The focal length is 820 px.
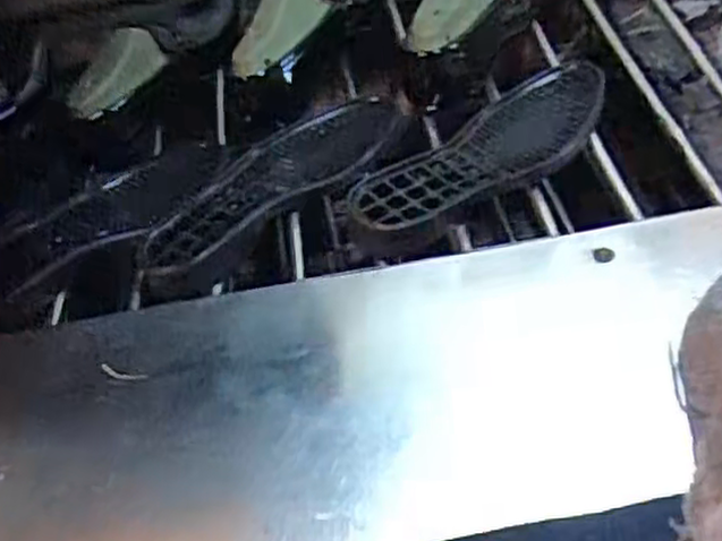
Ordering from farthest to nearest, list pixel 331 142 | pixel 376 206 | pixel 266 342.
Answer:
1. pixel 331 142
2. pixel 376 206
3. pixel 266 342

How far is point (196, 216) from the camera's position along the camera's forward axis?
686mm

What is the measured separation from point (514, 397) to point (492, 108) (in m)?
0.285

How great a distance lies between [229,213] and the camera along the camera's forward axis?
692 millimetres

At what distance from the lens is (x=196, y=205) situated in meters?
0.695

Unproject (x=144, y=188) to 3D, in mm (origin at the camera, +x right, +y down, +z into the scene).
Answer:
(-192, -73, 720)

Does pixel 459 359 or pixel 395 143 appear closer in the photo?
pixel 459 359

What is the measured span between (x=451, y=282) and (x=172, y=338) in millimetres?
193

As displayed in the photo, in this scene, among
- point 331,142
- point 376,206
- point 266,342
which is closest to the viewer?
point 266,342

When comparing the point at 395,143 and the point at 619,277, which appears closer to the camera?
the point at 619,277

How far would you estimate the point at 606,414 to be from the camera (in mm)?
573

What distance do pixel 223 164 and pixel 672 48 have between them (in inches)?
21.14

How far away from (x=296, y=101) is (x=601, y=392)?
0.393 m

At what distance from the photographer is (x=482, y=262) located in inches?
22.92

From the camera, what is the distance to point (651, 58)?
949 mm

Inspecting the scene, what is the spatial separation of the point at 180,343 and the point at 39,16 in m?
0.486

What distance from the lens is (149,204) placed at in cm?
71.2

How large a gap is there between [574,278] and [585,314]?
0.025 meters

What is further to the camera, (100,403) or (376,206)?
(376,206)

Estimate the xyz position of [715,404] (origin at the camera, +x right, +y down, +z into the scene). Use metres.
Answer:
(0.090, 0.034, 0.217)

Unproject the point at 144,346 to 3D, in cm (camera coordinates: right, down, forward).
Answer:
(-14.5, 5.1, 54.2)

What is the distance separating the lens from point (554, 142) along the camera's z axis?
0.702m

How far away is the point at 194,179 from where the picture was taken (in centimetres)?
72.1
